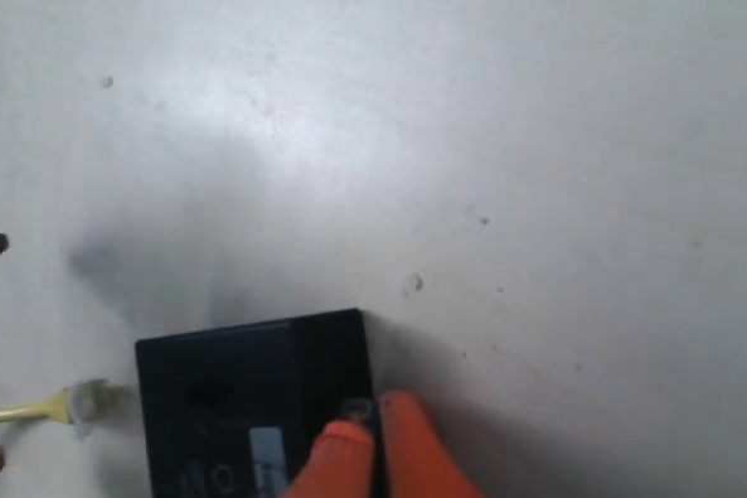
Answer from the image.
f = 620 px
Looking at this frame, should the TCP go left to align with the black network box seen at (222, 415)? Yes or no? yes
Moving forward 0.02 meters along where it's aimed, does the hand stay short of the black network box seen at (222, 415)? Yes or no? no
